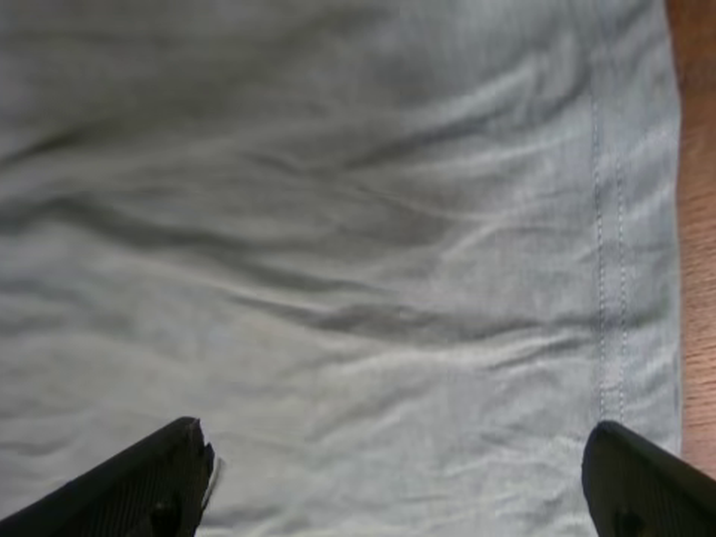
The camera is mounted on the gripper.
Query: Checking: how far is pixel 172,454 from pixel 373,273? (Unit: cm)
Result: 9.0
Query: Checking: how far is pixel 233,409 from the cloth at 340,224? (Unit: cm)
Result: 9.2
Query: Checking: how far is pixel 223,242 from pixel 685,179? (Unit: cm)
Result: 14.6
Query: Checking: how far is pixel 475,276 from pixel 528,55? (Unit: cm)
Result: 6.5
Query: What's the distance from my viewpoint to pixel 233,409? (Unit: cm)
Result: 19.7
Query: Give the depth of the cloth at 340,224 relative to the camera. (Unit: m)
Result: 0.159
